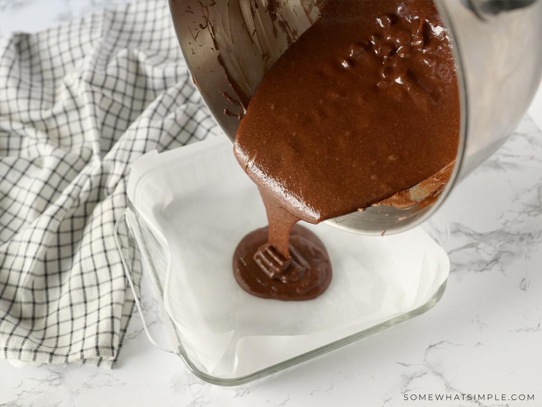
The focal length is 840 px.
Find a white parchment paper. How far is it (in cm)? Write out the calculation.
Location: (239, 317)
Endpoints: (130, 200), (414, 308)
Size in the image = √((414 − 130)² + (308 − 200)²) = 304 px
Real size ≈ 24.5 cm
Distance = focal length × real size / size in the image = 840 × 24.5 / 304 = 67.7 cm
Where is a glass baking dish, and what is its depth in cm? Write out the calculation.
Location: (161, 270)
Endpoints: (117, 224), (421, 314)
Size in the image = √((421 − 117)² + (314 − 224)²) = 317 px
Real size ≈ 24.9 cm
Distance = focal length × real size / size in the image = 840 × 24.9 / 317 = 66.0 cm
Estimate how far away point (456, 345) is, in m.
0.643
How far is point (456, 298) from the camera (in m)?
0.668
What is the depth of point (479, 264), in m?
0.687
